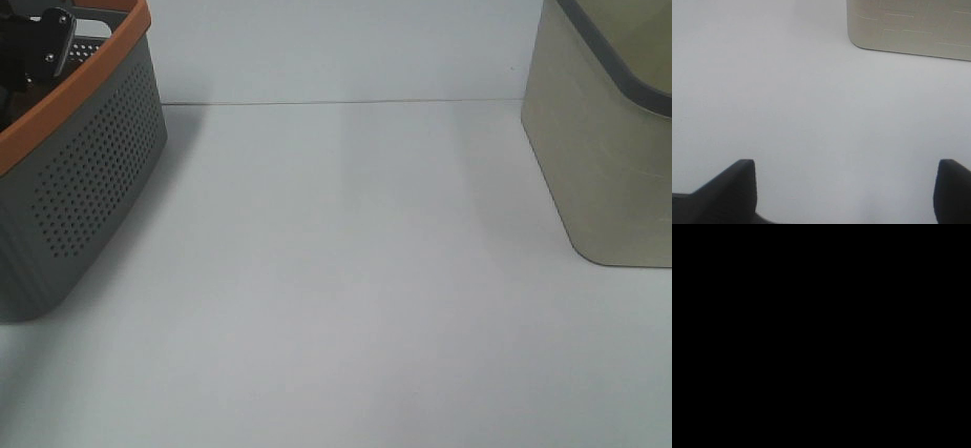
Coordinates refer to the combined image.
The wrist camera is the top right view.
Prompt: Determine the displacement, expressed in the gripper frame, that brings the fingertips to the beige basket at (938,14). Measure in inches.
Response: 3.8in right, 1.7in up, 8.6in forward

